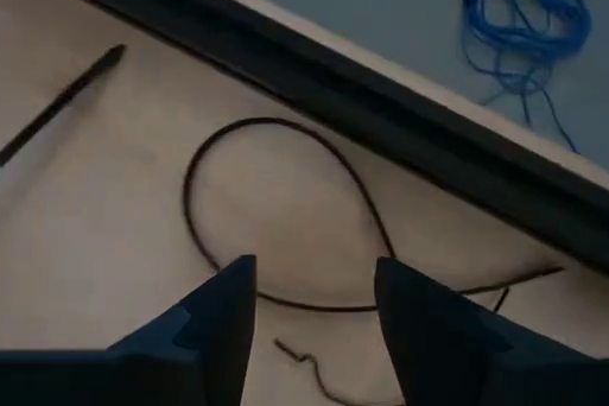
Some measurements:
to point at the thin black strip at (101, 67) how must the gripper move in left right and up down
Measure in millimetres. Number only. Positive means right and up.
-88, +54

What is the depth gap between the gripper fingertips and the thin black strip at (101, 67), along the approach direction only, in millimetres? Number only.
80

